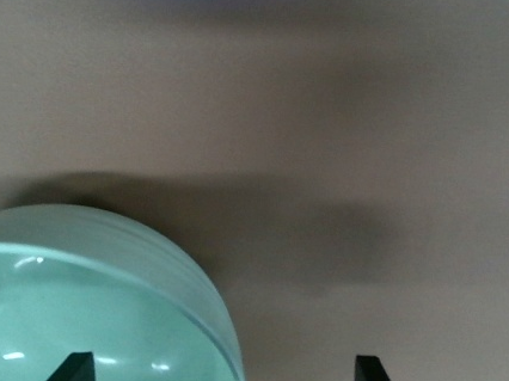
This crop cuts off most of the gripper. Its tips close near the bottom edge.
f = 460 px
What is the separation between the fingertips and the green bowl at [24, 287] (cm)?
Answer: 9.8
